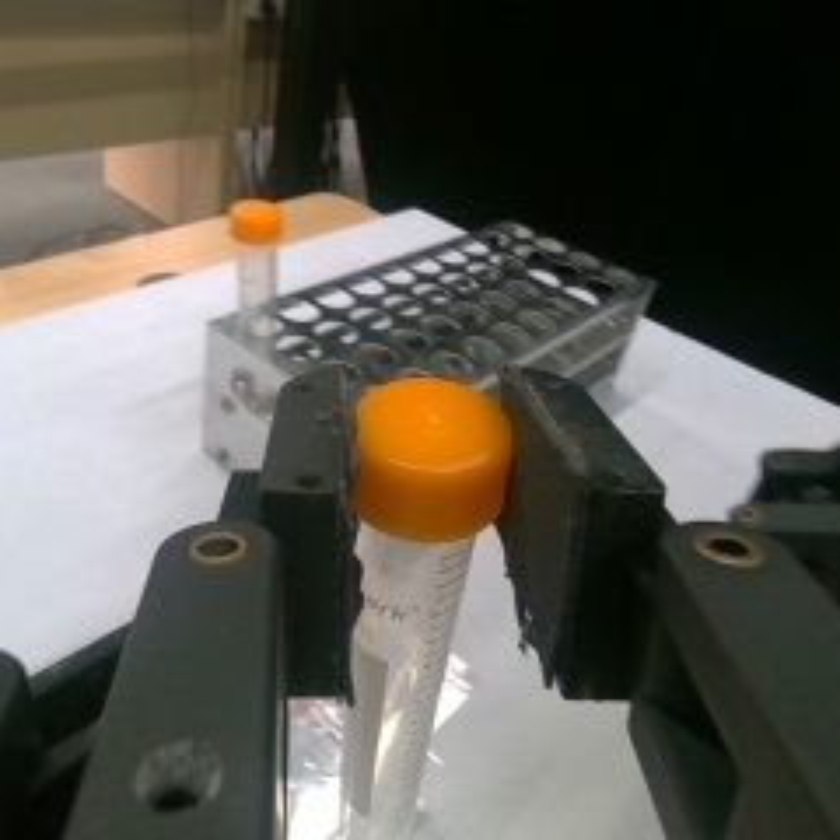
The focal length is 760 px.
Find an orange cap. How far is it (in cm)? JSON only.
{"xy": [432, 425], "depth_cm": 9.5}
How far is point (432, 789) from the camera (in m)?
0.254
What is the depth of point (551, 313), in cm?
38.5
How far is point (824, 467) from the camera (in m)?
0.201
